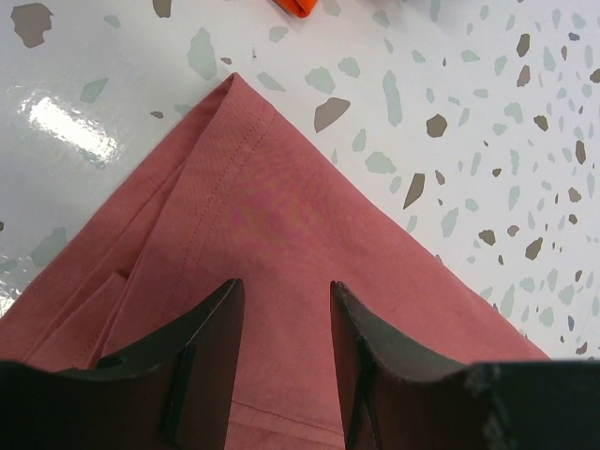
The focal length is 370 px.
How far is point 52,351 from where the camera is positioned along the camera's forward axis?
0.456 ft

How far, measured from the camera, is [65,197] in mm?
144

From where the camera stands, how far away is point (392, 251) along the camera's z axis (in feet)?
0.702

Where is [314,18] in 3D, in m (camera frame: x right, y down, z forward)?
(0.004, -0.110, 0.190)

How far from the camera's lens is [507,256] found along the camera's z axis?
0.900 feet

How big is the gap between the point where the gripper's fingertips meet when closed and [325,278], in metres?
0.055

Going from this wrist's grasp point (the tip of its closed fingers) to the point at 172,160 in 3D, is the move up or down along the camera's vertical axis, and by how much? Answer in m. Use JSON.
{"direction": "up", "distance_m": 0.054}

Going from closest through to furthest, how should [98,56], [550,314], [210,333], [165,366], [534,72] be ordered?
[165,366], [210,333], [98,56], [534,72], [550,314]

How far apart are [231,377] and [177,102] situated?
0.386ft

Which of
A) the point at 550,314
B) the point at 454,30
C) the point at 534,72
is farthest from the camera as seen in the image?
the point at 550,314

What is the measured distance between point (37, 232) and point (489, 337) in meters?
0.275

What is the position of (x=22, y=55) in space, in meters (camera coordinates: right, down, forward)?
(-0.107, -0.065, 0.136)

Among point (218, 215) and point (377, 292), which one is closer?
point (218, 215)

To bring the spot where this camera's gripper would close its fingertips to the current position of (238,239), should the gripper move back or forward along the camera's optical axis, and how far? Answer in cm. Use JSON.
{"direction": "forward", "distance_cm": 2.5}

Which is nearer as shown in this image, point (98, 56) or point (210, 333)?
point (210, 333)

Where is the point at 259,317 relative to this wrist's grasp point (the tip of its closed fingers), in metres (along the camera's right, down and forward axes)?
(-0.015, 0.020, 0.033)

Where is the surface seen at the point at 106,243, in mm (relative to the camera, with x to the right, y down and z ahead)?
(-82, 6, 149)

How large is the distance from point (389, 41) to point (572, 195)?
0.724ft

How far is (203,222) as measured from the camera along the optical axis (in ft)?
0.537

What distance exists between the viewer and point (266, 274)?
18.3 centimetres

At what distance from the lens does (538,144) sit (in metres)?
0.285

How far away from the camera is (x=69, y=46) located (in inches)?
5.60

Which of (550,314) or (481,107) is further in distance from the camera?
(550,314)

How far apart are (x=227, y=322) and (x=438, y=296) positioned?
0.166 meters

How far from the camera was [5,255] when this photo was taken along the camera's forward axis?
0.448ft

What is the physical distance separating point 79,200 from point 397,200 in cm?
16.5

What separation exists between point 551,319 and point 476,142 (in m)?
0.173
